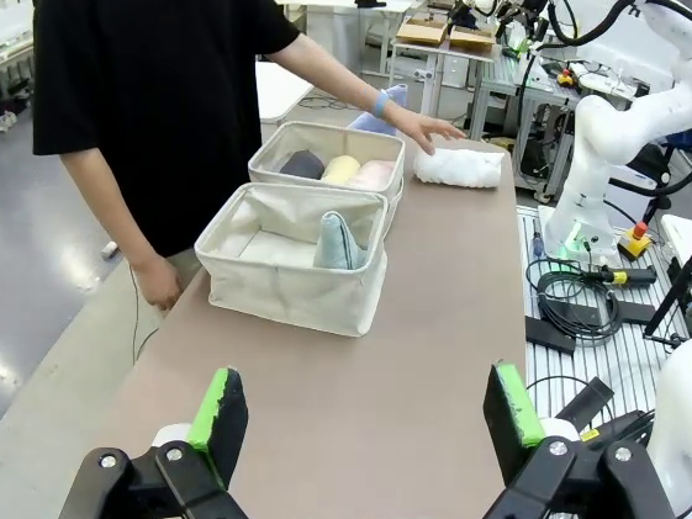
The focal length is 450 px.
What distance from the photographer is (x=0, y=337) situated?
1.682m

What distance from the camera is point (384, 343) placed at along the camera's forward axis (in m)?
0.692

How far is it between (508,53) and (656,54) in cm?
98.1

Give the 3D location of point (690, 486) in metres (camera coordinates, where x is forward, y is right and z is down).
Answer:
(0.374, 0.416, 0.278)

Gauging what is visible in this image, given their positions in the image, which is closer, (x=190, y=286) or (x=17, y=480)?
(x=190, y=286)

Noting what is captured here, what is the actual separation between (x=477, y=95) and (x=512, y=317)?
6.112 ft

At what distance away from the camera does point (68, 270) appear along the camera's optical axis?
203.8 centimetres

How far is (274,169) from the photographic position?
96.1 cm

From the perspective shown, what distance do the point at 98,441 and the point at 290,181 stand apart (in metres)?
0.550

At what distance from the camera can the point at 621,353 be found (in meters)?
0.852

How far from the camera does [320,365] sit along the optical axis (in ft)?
2.156

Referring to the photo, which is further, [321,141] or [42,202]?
[42,202]

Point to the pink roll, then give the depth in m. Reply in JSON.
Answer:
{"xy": [374, 174], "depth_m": 0.878}

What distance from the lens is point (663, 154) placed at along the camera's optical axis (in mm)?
2103

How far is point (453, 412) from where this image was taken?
60.3 centimetres

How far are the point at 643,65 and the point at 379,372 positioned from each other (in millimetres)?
2480

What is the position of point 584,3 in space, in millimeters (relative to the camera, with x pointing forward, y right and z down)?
(2212, 1497, -1623)

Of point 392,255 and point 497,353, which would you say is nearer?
point 497,353
